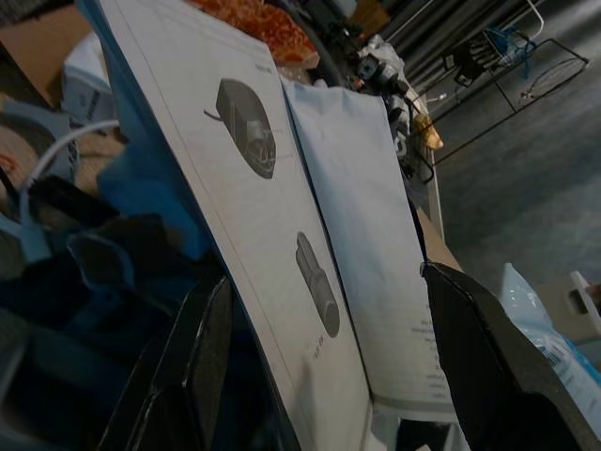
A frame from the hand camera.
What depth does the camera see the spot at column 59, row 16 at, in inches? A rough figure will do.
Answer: The spot at column 59, row 16 sits about 9 inches away.
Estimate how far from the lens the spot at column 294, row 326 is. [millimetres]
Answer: 125 millimetres, roughly.
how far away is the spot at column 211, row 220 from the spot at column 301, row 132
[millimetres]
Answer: Best guess: 109 millimetres.
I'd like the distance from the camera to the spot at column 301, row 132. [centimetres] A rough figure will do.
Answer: It's about 20 centimetres away.
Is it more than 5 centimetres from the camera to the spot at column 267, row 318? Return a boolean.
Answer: True
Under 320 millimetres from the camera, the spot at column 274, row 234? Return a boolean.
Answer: True
